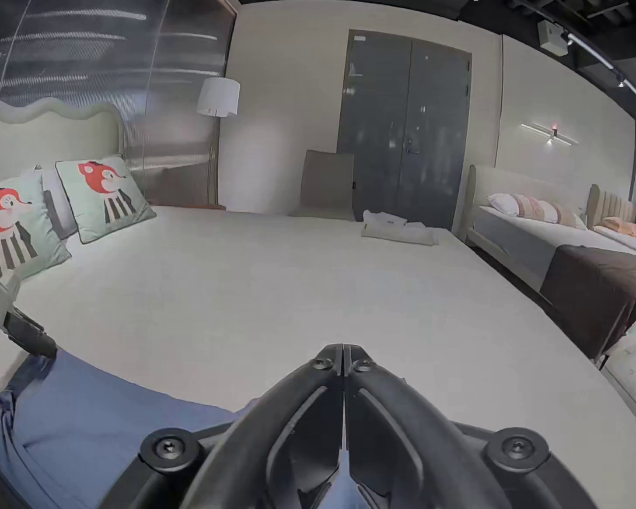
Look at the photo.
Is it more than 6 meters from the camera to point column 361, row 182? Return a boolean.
False
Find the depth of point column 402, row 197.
2.61 meters or so.
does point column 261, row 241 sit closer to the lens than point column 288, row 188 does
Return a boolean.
True
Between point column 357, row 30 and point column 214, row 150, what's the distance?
The distance is about 2.09 meters.
